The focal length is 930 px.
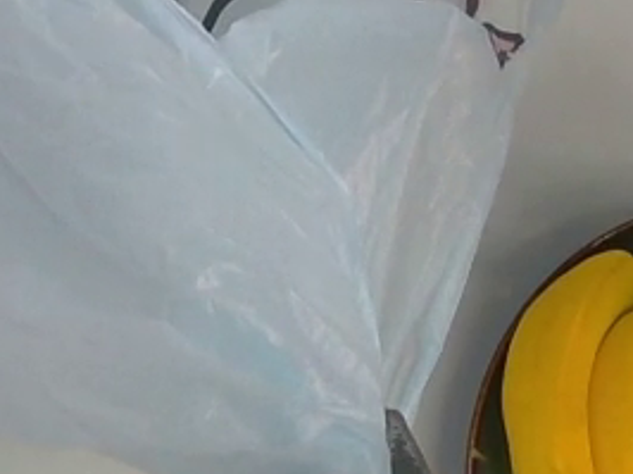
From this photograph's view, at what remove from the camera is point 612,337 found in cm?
29.9

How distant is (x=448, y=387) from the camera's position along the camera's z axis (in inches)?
14.15

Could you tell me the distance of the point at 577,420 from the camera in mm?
290

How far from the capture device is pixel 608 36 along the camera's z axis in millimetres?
386

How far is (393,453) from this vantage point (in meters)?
0.121

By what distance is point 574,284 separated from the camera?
31.2 cm

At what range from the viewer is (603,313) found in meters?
0.303

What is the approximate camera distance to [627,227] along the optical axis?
1.141 feet

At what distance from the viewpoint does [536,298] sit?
326mm
